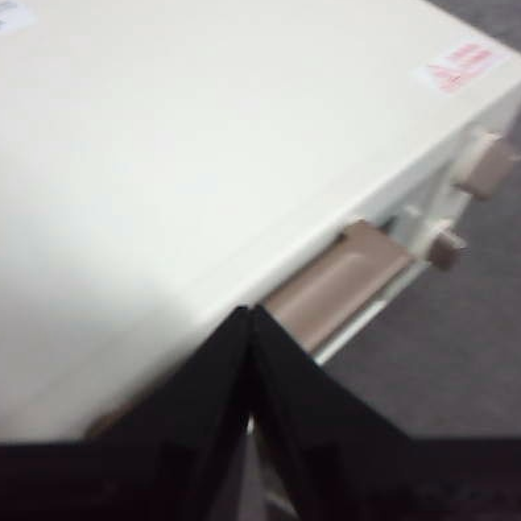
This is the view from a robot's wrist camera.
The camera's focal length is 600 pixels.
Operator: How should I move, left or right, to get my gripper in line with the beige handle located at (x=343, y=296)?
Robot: right
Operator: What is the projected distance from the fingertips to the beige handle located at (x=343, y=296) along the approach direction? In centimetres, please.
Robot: about 9.0 cm
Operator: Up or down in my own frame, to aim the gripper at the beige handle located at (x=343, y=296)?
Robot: down
